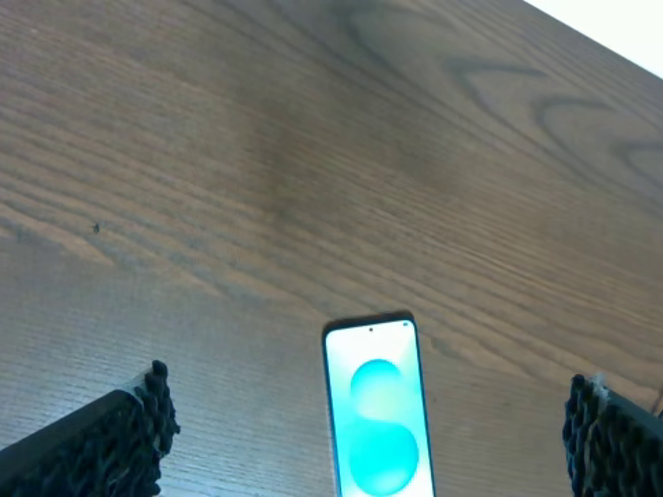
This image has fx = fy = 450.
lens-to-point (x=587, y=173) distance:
16.5 inches
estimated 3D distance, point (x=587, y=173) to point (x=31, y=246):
18.2 inches
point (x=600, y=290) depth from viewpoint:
16.0 inches
